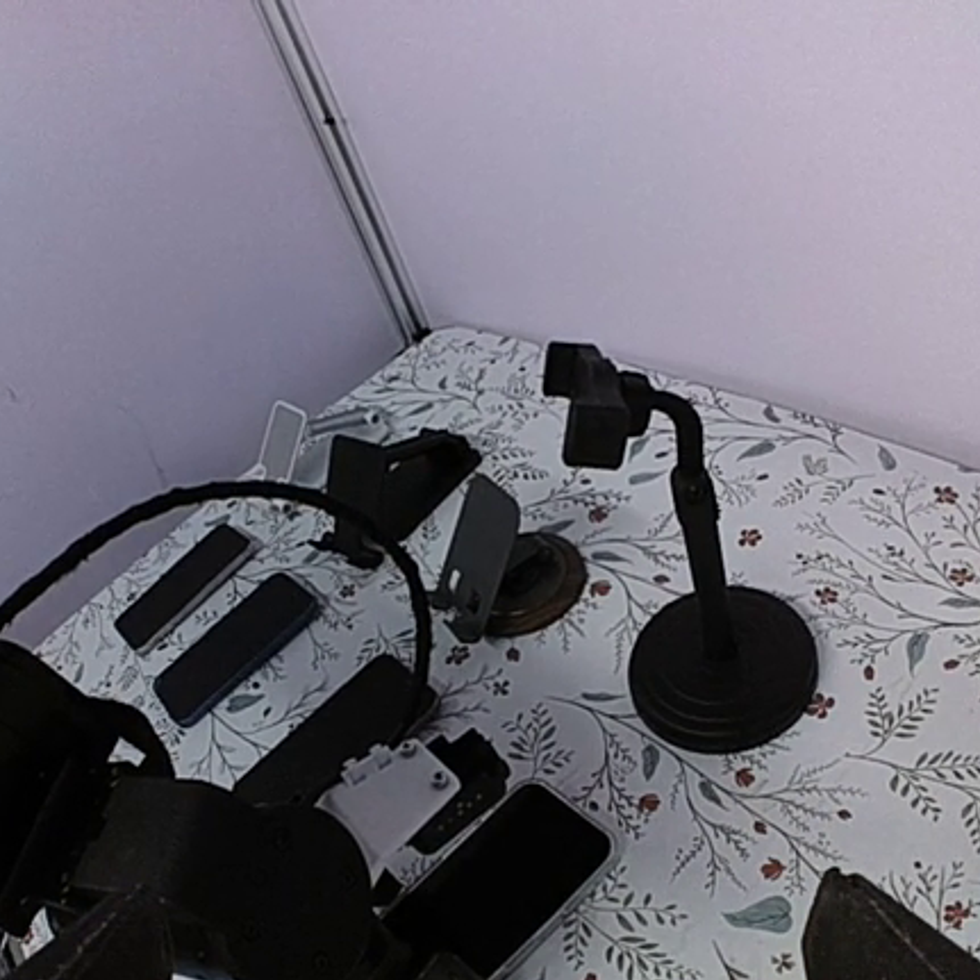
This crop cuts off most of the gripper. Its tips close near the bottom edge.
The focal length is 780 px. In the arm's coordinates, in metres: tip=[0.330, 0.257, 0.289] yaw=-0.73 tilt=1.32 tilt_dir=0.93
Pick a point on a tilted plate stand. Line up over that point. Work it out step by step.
Tilted plate stand: at (490, 546)
Going straight down, the gripper lands: below the picture
Error right in the picture ≈ -0.062 m
Error up in the picture ≈ 0.339 m
Picture right, in the arm's axes = (cos(yaw), sin(yaw)) = (cos(-0.73), sin(-0.73)) = (0.745, -0.667)
Picture up, in the arm's axes = (-sin(yaw), cos(yaw)) = (0.667, 0.745)
Move = error right · picture right + error up · picture up = -0.062 · (0.745, -0.667) + 0.339 · (0.667, 0.745) = (0.180, 0.294) m
Target = tip + move = (0.330, 0.257) + (0.180, 0.294) = (0.510, 0.551) m
Distance to move = √(0.180² + 0.294²) = 0.345 m
Lined up before the move (within 0.02 m)? 0.345 ≥ 0.02, so no
